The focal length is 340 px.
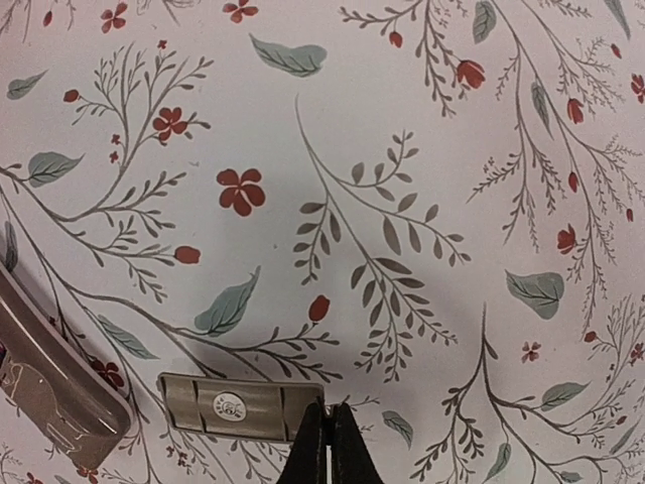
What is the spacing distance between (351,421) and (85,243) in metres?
0.11

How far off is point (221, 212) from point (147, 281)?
3.8 cm

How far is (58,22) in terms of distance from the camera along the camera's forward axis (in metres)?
0.10

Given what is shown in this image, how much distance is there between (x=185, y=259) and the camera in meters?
0.11

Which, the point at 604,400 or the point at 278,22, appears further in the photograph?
the point at 604,400

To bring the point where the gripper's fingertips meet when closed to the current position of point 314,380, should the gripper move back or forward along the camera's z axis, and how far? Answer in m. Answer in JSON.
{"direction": "forward", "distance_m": 0.026}

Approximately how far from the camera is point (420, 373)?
0.397 feet

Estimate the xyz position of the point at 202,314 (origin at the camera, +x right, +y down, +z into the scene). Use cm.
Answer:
(-4.3, 2.6, 11.5)

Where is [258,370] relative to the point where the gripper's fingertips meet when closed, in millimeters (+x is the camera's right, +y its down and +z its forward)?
(-25, -5, 24)

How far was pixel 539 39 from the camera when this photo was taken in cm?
10.9

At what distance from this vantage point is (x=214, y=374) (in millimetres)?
118

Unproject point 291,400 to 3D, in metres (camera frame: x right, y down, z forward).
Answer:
(-0.010, 0.048, 0.094)

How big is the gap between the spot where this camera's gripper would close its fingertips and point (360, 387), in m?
0.03

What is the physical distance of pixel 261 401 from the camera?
95 millimetres

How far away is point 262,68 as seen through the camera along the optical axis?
0.11m

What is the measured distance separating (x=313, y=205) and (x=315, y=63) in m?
0.05

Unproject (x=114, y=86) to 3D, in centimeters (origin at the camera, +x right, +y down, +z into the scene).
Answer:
(-7.9, -5.8, 10.4)

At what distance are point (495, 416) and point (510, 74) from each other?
0.14 m

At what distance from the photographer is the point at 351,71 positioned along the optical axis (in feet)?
0.35

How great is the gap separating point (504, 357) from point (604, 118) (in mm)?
117

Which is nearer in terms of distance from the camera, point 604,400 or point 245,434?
point 245,434

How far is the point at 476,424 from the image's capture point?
0.12 metres

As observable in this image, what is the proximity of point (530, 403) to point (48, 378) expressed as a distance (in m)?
0.20

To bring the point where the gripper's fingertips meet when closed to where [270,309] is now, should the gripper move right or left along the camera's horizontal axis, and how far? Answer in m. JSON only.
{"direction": "left", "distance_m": 0.020}
